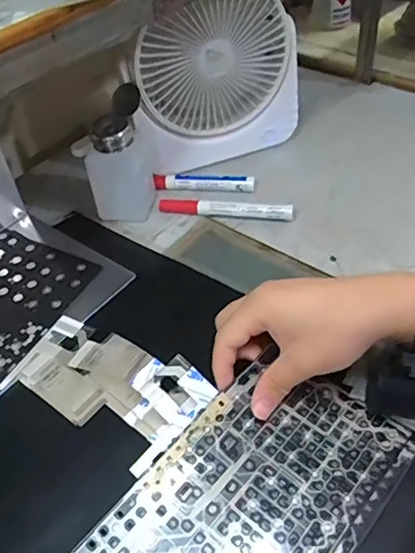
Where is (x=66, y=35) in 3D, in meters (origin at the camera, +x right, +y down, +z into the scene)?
(-0.087, -0.149, 0.325)

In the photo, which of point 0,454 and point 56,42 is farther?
point 0,454

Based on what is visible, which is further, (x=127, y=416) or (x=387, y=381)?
(x=127, y=416)

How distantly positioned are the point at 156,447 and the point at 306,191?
31.5 centimetres

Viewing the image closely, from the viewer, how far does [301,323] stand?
0.36m

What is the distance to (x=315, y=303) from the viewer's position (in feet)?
1.20

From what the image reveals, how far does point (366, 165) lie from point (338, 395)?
11.98 inches

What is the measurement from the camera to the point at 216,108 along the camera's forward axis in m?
0.57

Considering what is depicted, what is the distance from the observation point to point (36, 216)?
0.59 meters

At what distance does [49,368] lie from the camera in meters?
0.43

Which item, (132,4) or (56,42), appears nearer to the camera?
(56,42)

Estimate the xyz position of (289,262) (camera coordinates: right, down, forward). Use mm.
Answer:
(78, -14, 507)

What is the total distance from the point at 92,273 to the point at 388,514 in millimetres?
320

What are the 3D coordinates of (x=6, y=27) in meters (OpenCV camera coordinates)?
(-0.111, -0.138, 0.291)

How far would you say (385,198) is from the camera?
22.09 inches

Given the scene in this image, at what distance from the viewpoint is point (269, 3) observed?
517 millimetres

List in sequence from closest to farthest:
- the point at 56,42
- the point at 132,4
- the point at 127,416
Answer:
the point at 56,42 → the point at 132,4 → the point at 127,416

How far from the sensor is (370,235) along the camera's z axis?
1.706 ft

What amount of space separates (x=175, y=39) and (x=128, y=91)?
2.68 inches

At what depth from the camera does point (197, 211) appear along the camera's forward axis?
1.832 feet

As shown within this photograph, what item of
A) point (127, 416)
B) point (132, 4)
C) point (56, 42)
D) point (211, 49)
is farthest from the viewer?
point (211, 49)

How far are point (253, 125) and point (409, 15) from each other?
1.214 ft
